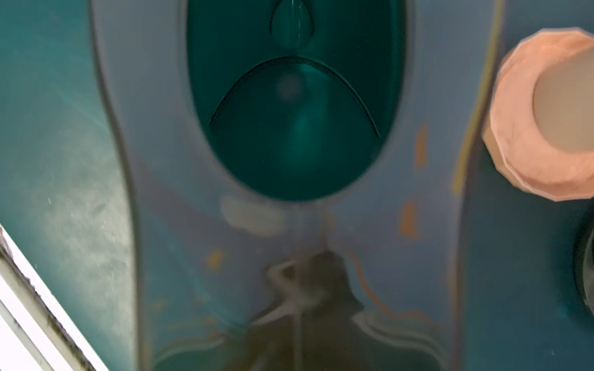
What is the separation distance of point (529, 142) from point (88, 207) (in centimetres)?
38.9

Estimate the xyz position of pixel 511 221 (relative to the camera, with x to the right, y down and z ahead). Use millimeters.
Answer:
(199, 31, 328)

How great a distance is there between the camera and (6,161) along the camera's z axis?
25.9 centimetres

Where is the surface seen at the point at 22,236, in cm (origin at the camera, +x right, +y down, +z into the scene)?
(-21.7, 3.8, 25.9)

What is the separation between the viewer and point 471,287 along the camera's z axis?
31.8 cm

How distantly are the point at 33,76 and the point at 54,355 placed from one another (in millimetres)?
208

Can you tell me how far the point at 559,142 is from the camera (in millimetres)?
318

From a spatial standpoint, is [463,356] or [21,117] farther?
[463,356]

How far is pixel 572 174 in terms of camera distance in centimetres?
33.1

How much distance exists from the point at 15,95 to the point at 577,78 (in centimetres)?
45.2

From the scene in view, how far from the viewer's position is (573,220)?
0.339 metres

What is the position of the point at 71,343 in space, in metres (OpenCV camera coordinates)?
(-0.181, 0.118, 0.264)

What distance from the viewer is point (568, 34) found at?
1.036 feet

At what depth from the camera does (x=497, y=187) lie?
0.327m

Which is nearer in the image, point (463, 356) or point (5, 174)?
point (5, 174)

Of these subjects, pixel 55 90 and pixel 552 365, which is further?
pixel 552 365

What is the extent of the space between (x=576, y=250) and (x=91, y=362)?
17.41 inches

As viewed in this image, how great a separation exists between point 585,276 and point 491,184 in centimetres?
11.2

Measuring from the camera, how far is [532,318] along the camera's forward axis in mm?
327

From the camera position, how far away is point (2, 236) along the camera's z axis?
10.13 inches

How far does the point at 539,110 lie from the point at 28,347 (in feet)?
1.551
